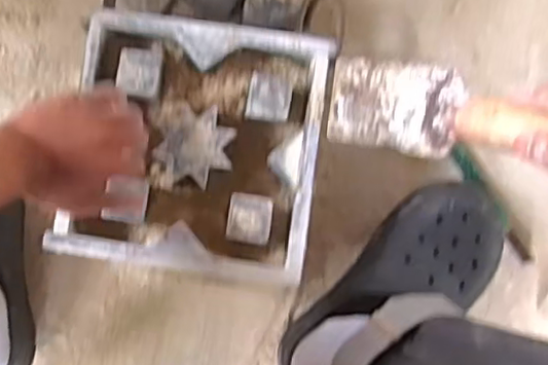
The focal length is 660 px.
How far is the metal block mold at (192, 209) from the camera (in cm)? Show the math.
Edges: (81, 80), (327, 119)
True size ≈ 23.8 cm
Size in the image = √((327 − 81)² + (119 − 80)²) = 249 px
Depth = focal length × true size ÷ size in the image = 660 × 23.8 ÷ 249 = 63.1 cm
